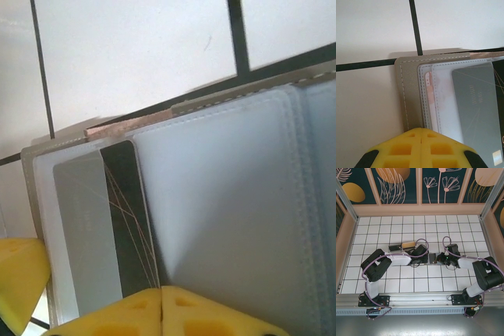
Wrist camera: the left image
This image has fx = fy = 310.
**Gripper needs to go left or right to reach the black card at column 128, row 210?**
Left.

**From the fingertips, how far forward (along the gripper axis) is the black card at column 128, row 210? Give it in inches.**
Approximately 0.8 in.

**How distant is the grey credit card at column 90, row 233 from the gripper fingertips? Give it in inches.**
Approximately 1.6 in.

